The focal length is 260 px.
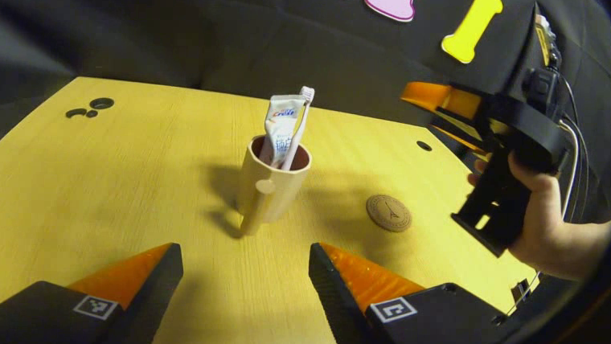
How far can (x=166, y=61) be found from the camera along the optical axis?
0.45 metres

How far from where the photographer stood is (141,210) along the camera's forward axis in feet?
0.89

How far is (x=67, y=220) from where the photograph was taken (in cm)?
20.4

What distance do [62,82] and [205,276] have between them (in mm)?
597

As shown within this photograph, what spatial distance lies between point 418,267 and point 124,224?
1.372 feet

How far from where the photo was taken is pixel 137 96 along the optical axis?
44.9 cm

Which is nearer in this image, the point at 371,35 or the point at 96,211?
the point at 96,211

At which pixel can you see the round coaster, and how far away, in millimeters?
[388, 213], 434 millimeters

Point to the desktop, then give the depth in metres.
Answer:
(74, 202), 0.225 metres

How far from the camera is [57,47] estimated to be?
295 millimetres

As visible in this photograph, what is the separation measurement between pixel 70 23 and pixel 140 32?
0.568ft

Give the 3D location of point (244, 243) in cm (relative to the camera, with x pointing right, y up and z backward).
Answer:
(-7.0, -10.1, -30.0)

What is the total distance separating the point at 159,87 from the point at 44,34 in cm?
33.9

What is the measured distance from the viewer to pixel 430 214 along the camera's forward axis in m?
0.47

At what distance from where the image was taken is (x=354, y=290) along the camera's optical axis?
106 mm

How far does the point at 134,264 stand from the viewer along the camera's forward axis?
10.3cm

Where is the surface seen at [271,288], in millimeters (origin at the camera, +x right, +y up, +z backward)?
(-31, -151, -264)

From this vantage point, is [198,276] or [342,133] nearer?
[198,276]

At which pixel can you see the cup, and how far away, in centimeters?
(270, 185), 25.1 centimeters

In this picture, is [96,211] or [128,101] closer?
[96,211]

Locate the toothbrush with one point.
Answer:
[303, 109]
